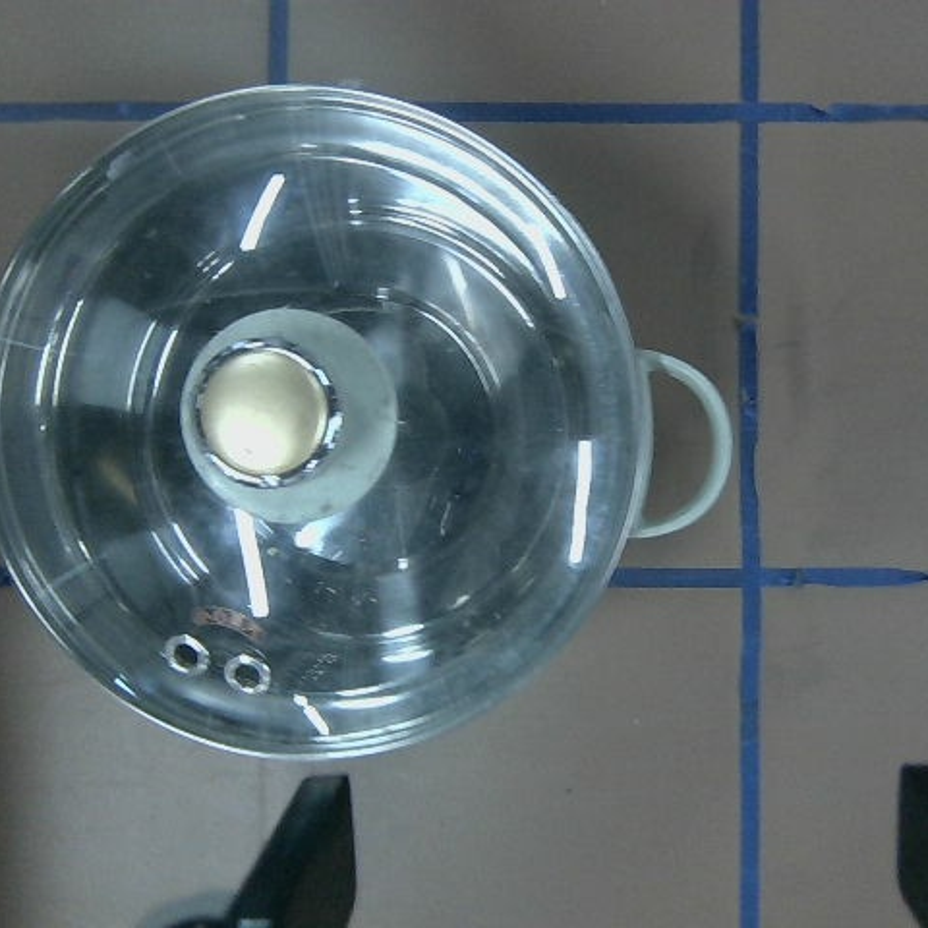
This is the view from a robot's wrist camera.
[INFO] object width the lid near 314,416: 24.3 centimetres.
